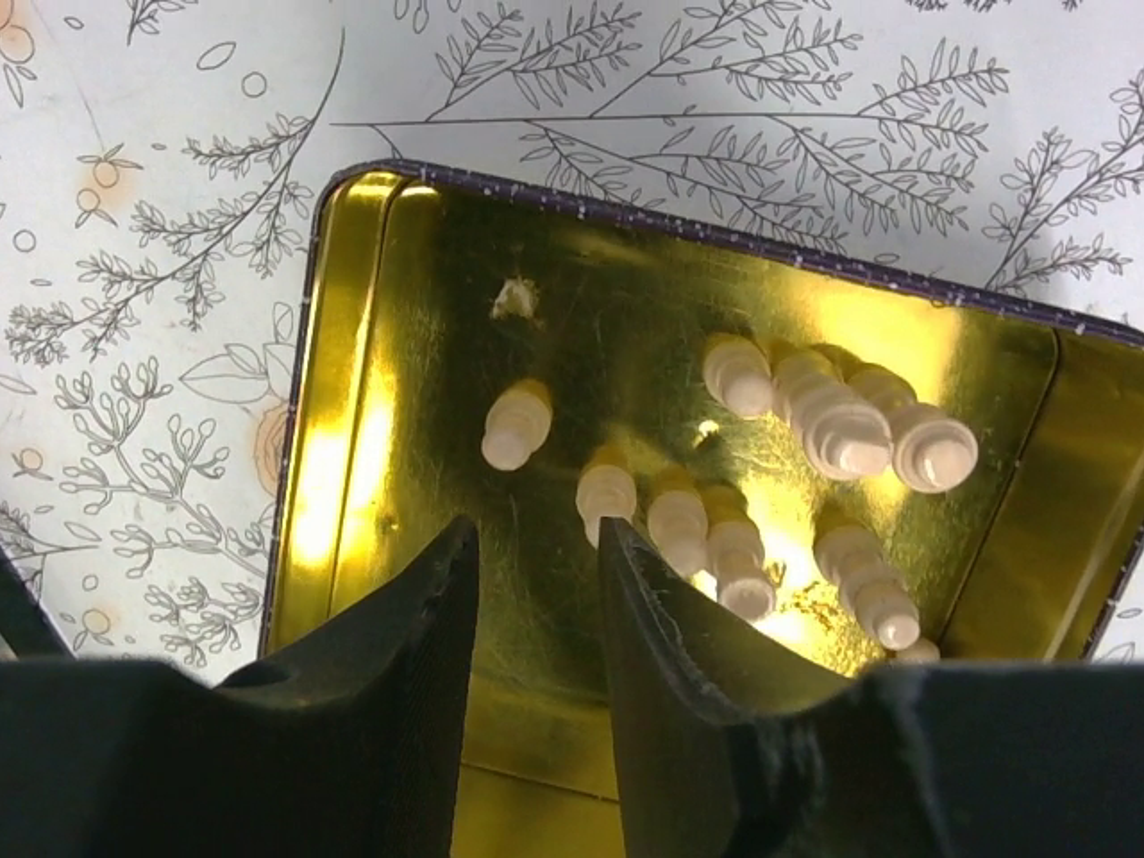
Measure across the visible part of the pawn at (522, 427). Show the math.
Real size ≈ 1.6 cm
Opposite edges: (489, 411), (545, 439)
Size in the image = √((545 - 489)² + (439 - 411)²) = 63 px
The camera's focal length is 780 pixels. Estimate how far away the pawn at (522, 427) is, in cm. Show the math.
Distance from the camera = focal length · real size / size in the image = 780 · 1.6 / 63 = 19.8 cm
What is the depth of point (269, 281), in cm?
20.5
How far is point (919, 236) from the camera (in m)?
0.185
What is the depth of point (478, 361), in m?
0.202
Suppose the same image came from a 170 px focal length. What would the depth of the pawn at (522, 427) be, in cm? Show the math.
Distance from the camera = focal length · real size / size in the image = 170 · 1.6 / 63 = 4.3 cm
